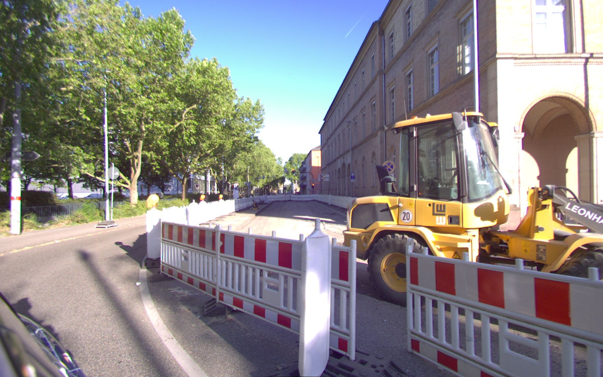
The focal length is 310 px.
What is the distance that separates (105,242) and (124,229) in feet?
17.8

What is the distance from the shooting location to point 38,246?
10194mm

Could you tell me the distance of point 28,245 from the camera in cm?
988

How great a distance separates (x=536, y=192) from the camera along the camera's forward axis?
3.98 meters

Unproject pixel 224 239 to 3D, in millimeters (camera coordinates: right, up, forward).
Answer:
(-2501, -1767, 10859)

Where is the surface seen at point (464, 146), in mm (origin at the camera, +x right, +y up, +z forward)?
(2227, 524, 4156)

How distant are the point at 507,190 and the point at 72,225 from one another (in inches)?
726

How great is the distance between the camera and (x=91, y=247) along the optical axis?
385 inches

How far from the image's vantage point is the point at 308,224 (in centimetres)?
1757

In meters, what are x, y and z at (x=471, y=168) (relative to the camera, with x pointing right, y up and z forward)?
(2.33, 0.25, 4.18)

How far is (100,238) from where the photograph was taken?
40.1 ft

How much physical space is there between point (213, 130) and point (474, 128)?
859 inches

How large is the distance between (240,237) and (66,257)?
220 inches

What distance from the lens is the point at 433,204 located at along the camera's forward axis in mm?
4384

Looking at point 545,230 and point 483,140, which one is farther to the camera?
point 483,140

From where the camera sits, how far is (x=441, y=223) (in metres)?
4.34

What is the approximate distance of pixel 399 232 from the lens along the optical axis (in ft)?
16.1

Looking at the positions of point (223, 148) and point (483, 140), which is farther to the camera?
point (223, 148)

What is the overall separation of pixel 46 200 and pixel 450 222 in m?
28.2

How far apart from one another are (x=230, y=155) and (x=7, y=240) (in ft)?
93.0

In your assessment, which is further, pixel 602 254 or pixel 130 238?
pixel 130 238

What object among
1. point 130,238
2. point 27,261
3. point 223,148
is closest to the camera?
point 27,261

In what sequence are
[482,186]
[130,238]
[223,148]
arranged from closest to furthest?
1. [482,186]
2. [130,238]
3. [223,148]
